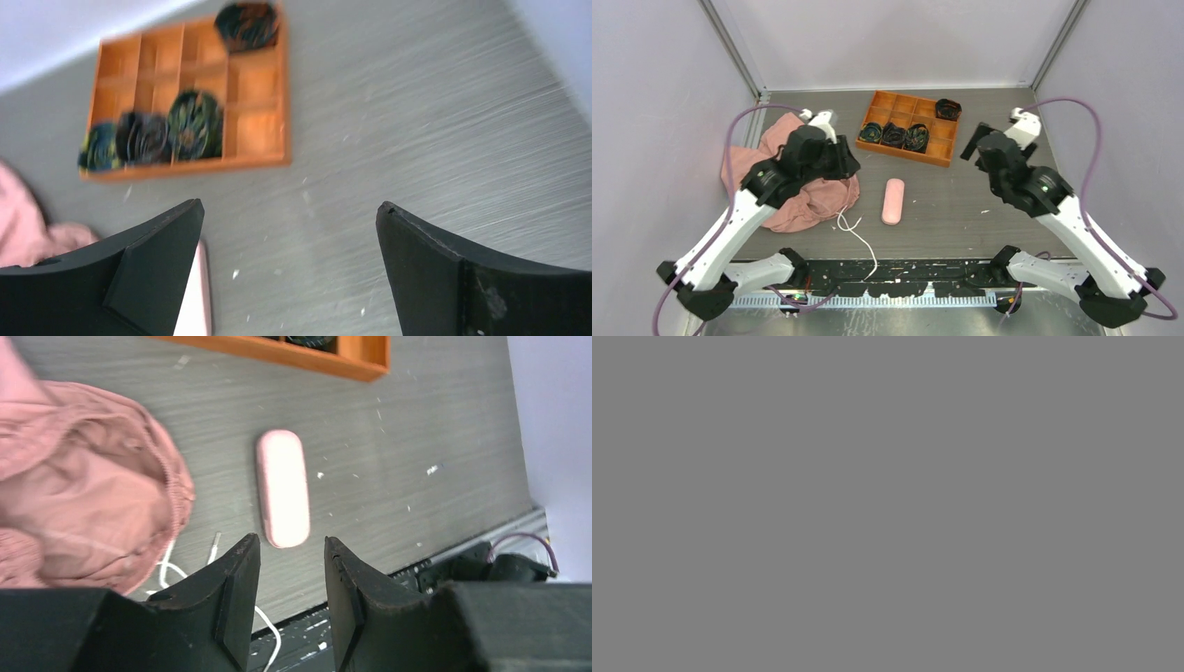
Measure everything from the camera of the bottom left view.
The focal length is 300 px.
Query: how far till the fingertips are even with the case at pixel (283,489)
Reply in plain English.
Result: 19.2 cm or so.
Query: How far is the garment at pixel (84,504) beyond where the jaws currently end, along the gripper axis? Reply in plain English.
Result: The garment at pixel (84,504) is 13.0 cm ahead.
Query: How much left-right adjustment before the fingers are lined up with the garment at pixel (84,504)? Reply in plain English.
Result: I'd say 23.0 cm left.
